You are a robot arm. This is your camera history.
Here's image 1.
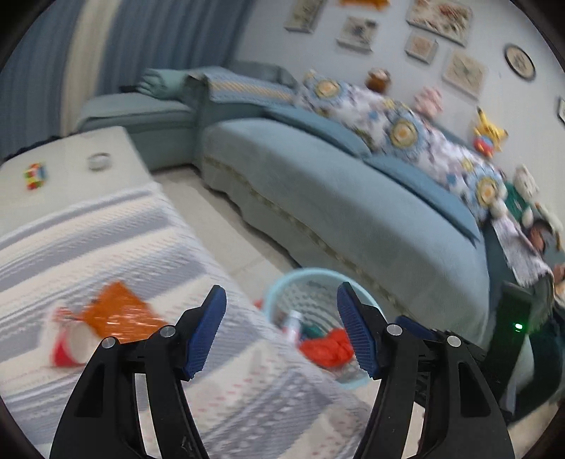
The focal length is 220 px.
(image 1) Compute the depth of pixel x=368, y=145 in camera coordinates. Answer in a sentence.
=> It's roughly 109.3cm from the lens.
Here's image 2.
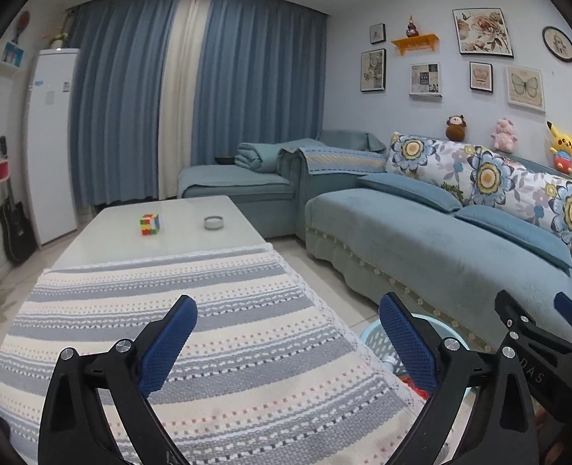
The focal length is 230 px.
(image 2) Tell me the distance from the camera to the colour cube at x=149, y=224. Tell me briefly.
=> Around 66.1cm.
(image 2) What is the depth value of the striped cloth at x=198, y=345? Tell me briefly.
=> Estimated at 30.1cm.
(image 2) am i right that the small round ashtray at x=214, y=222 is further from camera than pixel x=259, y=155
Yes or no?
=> No
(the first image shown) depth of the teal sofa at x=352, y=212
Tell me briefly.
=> About 66.8cm.
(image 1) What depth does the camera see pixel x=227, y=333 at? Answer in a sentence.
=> Its depth is about 23.6cm.
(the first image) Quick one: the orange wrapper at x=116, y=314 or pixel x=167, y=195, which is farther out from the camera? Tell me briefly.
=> Farther: pixel x=167, y=195
